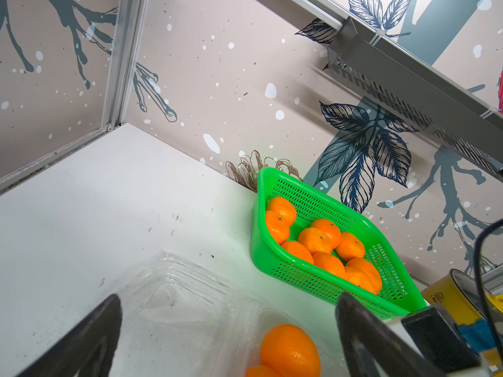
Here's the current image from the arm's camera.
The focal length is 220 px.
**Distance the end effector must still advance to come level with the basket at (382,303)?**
Roughly 17.8 centimetres.

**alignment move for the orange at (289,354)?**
Go 7.7 centimetres right and 21.1 centimetres down.

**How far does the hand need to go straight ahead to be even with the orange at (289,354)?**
About 8.3 centimetres.

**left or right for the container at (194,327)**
Easy: left.

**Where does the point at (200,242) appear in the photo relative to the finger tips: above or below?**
In the photo, the point at (200,242) is above the finger tips.

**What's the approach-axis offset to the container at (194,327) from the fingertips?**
Something like 12.0 centimetres.

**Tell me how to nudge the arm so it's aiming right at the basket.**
Translate 26.5 centimetres right and 25.7 centimetres down.

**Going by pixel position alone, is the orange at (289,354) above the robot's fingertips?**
No.

